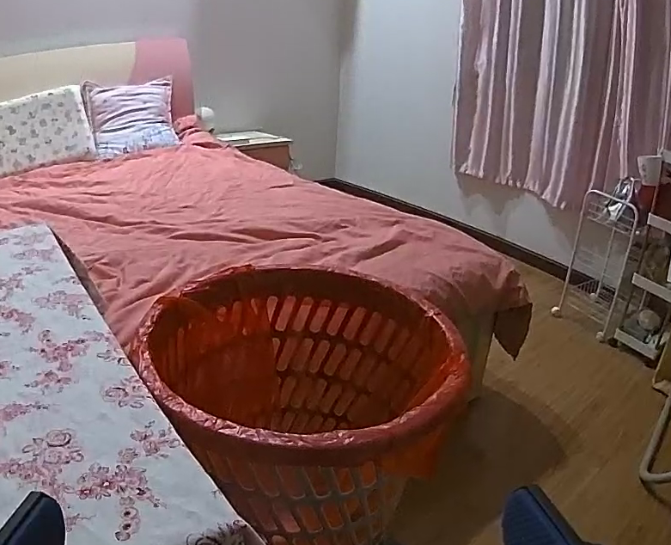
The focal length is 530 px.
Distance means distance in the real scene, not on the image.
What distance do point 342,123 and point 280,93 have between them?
1.665ft

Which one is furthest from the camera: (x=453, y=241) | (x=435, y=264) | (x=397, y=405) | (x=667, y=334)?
(x=667, y=334)

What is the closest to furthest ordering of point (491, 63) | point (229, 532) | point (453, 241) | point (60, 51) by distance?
point (229, 532)
point (453, 241)
point (60, 51)
point (491, 63)

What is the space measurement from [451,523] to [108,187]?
1575 millimetres

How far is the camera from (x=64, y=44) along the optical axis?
7.090 ft

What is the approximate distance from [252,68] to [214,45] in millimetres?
280

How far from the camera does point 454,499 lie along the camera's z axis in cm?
115.6

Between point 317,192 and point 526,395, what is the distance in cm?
95.9

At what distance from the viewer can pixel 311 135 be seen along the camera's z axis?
10.965 ft

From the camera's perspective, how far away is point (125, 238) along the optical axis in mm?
1310

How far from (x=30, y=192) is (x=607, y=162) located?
238.4 cm

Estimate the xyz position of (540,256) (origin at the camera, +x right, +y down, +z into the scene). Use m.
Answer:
(1.056, -0.104, 2.598)

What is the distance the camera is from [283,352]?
56.7 centimetres

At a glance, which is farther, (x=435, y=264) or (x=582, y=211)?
(x=582, y=211)

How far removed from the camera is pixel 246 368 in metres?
0.539

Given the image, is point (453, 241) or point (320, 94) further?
point (320, 94)

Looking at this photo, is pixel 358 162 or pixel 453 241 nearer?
pixel 453 241

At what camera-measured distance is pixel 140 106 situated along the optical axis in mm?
2357

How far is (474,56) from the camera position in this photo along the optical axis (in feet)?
8.374

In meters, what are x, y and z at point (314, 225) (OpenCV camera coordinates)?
(-0.057, -0.127, 1.438)

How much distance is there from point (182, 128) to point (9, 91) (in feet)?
2.912

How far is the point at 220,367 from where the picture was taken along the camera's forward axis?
0.512 m

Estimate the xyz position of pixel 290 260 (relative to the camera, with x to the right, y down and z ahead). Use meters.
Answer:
(-0.099, -0.028, 1.188)
